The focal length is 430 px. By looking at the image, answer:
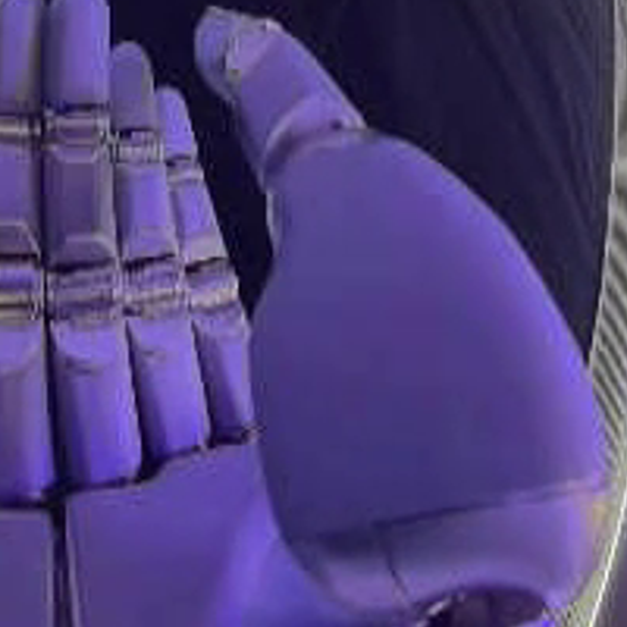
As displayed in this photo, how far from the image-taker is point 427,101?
83.8cm

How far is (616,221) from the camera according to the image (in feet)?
5.681

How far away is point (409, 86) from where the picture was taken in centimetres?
79.6

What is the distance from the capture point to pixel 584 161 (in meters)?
1.518

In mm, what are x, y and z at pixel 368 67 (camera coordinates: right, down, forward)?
(105, -356, 717)

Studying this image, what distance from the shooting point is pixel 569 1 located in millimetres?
1416

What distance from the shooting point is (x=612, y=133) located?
1.837 m

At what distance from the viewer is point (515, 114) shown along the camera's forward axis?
1096 millimetres

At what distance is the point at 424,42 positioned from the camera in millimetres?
819

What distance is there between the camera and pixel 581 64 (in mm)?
1500

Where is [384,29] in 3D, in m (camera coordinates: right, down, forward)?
(0.144, -0.432, 0.735)

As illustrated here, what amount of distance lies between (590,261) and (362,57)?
1.441m

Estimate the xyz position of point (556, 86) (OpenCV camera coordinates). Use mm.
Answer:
(901, -613, 1308)
